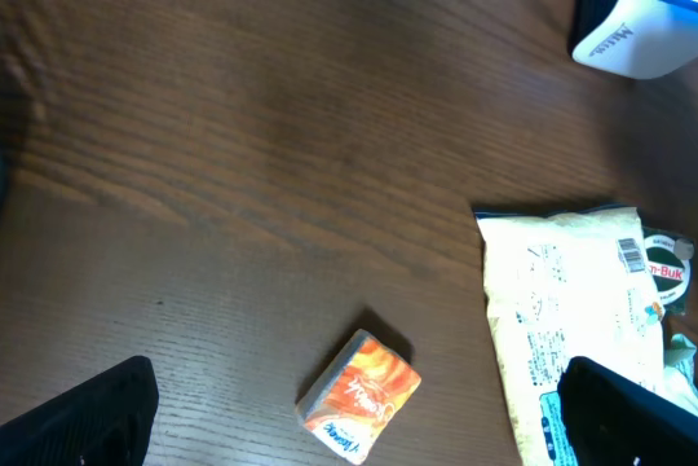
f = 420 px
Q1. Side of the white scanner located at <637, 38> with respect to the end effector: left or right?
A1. Right

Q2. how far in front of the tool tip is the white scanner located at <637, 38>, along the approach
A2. Around 0.264 meters

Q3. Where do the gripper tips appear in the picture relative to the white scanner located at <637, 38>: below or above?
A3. Below

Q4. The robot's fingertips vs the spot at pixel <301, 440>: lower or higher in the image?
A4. Higher

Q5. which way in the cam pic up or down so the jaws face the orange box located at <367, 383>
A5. Down

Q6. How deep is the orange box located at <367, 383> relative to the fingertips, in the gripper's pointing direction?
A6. Around 0.134 meters

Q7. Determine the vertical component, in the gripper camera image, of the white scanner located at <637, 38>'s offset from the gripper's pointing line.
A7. 0.067 meters up

